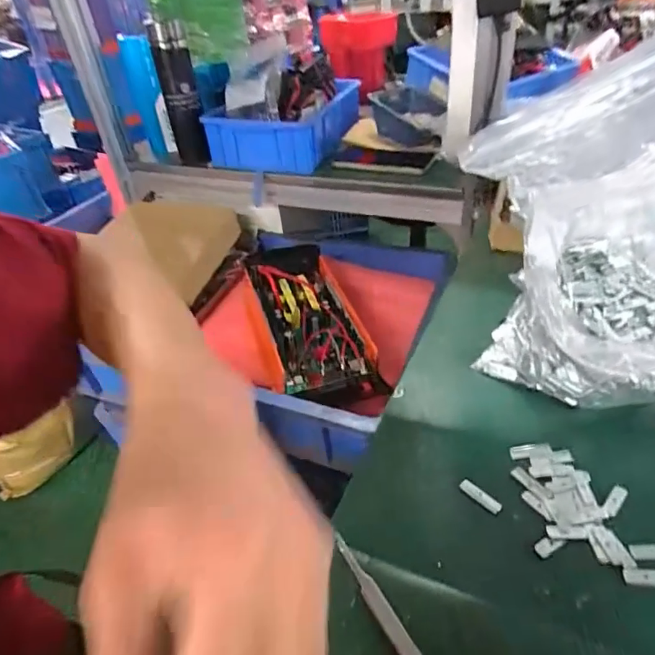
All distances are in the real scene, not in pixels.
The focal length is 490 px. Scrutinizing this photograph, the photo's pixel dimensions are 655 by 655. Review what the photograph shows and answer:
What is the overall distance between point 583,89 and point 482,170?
94 millimetres

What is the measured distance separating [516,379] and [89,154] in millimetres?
2544

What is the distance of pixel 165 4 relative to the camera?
81.7cm

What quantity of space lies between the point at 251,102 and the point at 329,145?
0.15 meters

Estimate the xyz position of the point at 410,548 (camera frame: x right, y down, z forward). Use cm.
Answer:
(5.6, 14.7, 32.0)

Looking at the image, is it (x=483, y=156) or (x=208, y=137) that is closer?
(x=483, y=156)

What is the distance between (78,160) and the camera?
2371 mm

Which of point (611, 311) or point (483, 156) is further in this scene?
point (483, 156)

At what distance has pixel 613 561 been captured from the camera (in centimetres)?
29.7

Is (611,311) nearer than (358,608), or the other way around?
(358,608)

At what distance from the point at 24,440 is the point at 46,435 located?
0.156 ft

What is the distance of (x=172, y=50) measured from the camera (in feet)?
2.60

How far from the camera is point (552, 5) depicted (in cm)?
225.0

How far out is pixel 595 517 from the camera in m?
0.32

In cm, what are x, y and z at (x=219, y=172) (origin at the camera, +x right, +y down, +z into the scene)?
(-19.5, -28.2, 89.4)

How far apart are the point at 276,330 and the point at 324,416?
0.19 metres

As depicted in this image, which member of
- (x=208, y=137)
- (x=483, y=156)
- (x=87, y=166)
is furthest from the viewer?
(x=87, y=166)

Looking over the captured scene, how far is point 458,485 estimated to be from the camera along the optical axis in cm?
35.0

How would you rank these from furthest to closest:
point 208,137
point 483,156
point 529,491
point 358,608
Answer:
point 208,137, point 483,156, point 529,491, point 358,608

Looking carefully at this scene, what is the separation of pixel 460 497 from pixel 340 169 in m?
0.65

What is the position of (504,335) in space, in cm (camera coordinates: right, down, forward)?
(15.8, 0.7, 43.4)

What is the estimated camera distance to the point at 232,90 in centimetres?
88.5

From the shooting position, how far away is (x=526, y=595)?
291 millimetres
